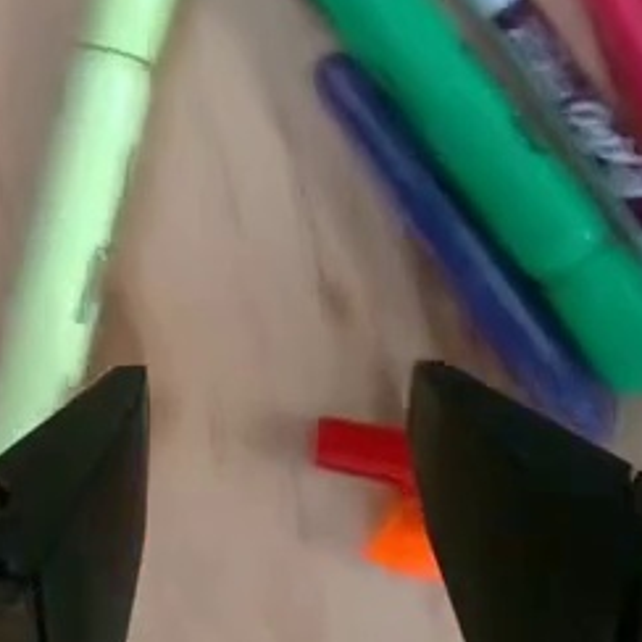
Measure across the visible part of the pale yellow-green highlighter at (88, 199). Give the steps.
Physical span ≈ 1.6 cm
Endpoints: (41, 188), (121, 208)
Apparent span = √((121 - 41)² + (208 - 188)²) = 82 px
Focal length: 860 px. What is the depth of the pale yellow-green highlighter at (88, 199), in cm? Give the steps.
Depth = focal length · physical span / apparent span = 860 · 1.6 / 82 = 16.8 cm
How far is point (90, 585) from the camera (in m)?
0.07
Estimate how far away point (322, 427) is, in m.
0.16
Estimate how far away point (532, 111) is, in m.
0.15
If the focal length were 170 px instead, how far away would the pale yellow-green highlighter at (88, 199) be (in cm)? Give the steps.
Depth = focal length · physical span / apparent span = 170 · 1.6 / 82 = 3.3 cm
